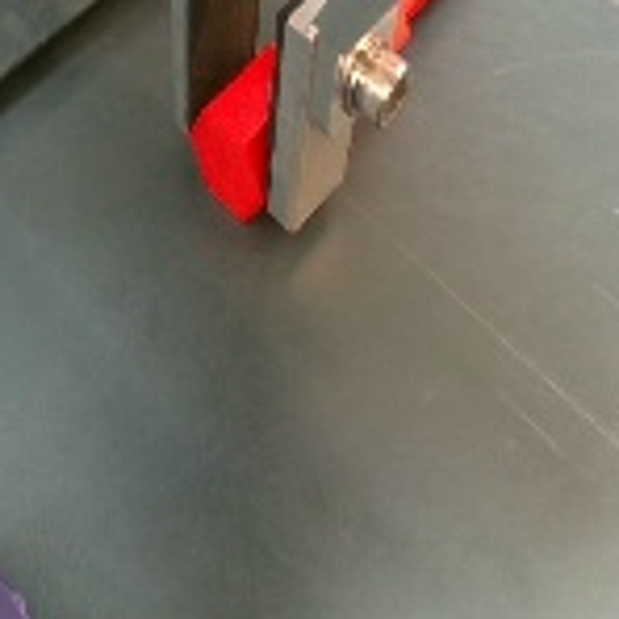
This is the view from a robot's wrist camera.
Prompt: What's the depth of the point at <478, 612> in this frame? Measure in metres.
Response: around 0.120 metres

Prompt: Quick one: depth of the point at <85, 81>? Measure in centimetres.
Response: around 16.4 centimetres

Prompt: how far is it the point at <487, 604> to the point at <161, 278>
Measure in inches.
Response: around 3.1 inches

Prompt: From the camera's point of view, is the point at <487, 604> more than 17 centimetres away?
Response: no

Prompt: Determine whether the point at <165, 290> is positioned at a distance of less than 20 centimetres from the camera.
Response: yes

